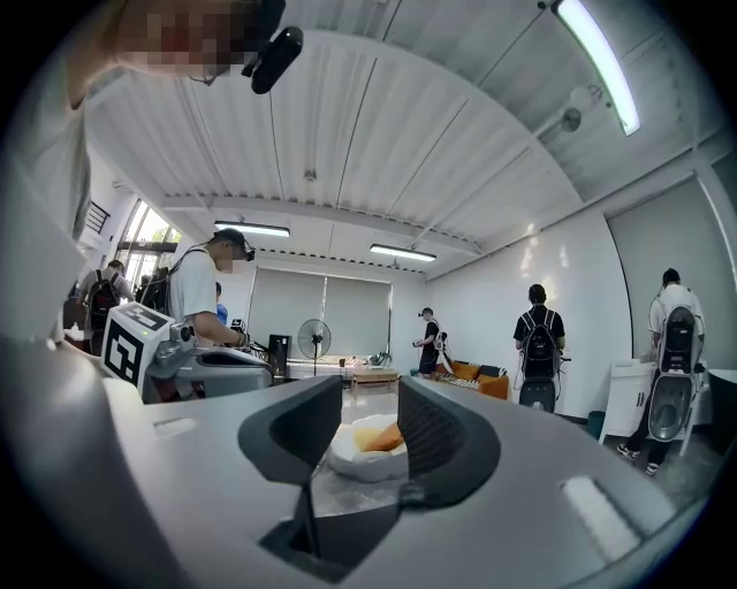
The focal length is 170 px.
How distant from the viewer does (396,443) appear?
1000 millimetres

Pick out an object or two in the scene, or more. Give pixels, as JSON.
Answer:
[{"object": "white beanbag chair", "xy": [364, 466]}]

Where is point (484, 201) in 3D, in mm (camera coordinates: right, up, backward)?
(1426, 1118, -1792)

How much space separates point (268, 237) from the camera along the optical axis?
298.7 centimetres

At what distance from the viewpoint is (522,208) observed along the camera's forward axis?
67.76 inches

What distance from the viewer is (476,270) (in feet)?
10.043

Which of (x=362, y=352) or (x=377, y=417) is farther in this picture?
(x=362, y=352)

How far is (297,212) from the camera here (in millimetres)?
2033

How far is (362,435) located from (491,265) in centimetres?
319.7

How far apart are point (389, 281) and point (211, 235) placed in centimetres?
421.3

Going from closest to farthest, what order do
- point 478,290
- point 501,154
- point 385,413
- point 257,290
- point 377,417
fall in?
point 501,154, point 377,417, point 385,413, point 478,290, point 257,290

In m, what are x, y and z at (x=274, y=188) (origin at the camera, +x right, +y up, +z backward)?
(-1.158, 1.268, -1.789)

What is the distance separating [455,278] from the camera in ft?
11.887

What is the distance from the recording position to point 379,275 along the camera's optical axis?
430.7cm

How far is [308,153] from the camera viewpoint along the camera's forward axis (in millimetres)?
1360

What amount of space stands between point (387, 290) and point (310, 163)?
10.890 feet

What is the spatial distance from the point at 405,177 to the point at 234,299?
408.1cm

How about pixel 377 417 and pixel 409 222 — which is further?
pixel 409 222
